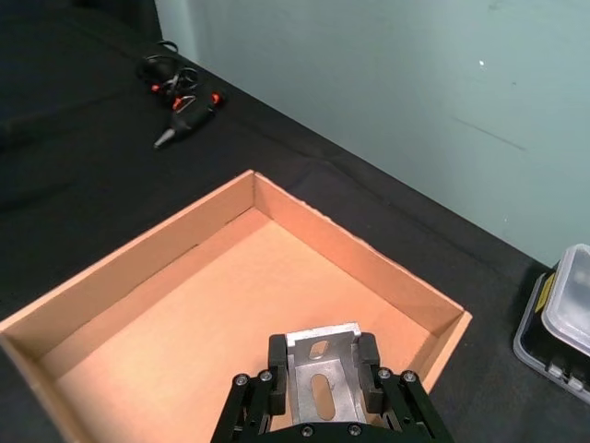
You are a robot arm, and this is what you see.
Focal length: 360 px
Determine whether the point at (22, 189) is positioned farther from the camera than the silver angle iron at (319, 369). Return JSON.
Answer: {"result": true}
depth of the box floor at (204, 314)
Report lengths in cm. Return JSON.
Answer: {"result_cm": 26}
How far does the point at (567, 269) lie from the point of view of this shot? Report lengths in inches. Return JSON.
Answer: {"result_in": 10}
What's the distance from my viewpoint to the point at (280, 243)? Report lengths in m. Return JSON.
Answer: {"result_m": 0.31}
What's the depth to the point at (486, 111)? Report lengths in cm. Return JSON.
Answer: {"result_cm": 55}
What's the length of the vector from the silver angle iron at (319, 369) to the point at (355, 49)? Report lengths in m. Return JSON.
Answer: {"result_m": 0.59}
